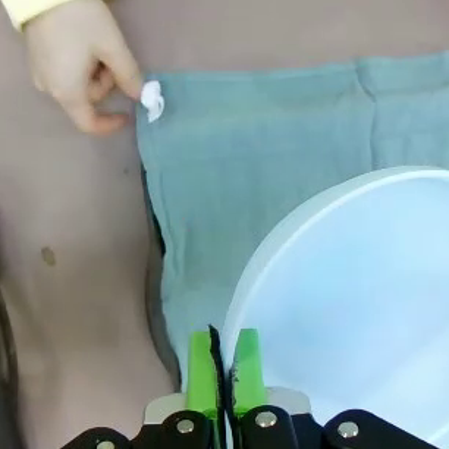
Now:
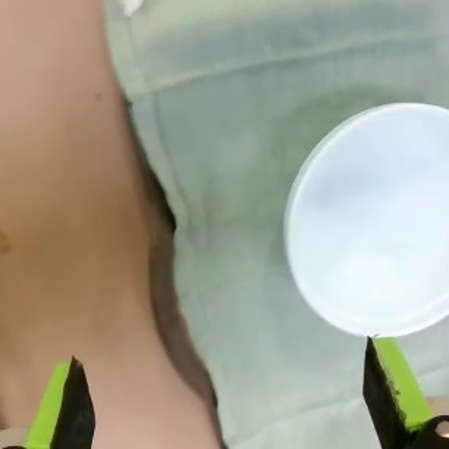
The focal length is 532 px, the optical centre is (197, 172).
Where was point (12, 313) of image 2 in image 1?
[49, 308]
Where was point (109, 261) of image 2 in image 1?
[119, 278]
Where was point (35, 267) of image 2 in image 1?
[70, 277]
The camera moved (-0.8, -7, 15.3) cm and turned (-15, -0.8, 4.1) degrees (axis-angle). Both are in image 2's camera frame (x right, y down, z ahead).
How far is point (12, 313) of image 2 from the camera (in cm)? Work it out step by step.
In image 1: (49, 308)
Lens distortion: too large to triangulate
Depth ~ 27.7 cm
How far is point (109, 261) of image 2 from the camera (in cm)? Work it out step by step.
In image 1: (119, 278)
Lens distortion: small
Corrected for the turn = (119, 278) rotated by (15, 0.8, -4.1) degrees = (131, 142)
Parallax in y = 142 - 261 = -119 px
Pixels from centre = 142 - 172 = -30 px
Depth = (focal length * move down - pixels from centre * move ahead) / parallax = (532 * (-7) - (-30) * 15.3) / (-119) = (-3724 - (-459)) / (-119) = -3265 / (-119) = 27.4 cm
